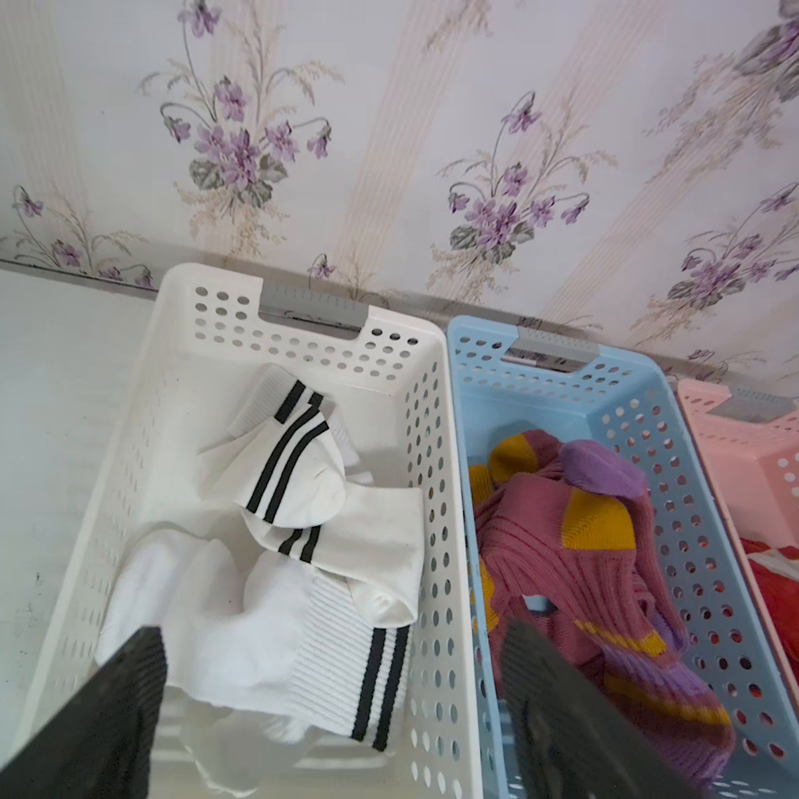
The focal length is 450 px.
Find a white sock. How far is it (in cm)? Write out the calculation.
Location: (368, 544)
Opposite edges: (260, 542), (421, 560)
Span in pixels = √((421 - 260)² + (560 - 542)²) = 162 px
Actual span ≈ 10.0 cm
Distance = focal length × actual span / span in pixels = 450 × 10.0 / 162 = 27.8 cm
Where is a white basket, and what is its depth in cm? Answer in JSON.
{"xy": [208, 345], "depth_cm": 36.5}
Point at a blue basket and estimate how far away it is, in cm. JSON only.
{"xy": [577, 389], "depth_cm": 42.4}
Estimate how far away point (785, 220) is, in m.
0.370
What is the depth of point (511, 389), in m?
0.421
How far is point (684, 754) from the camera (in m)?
0.268
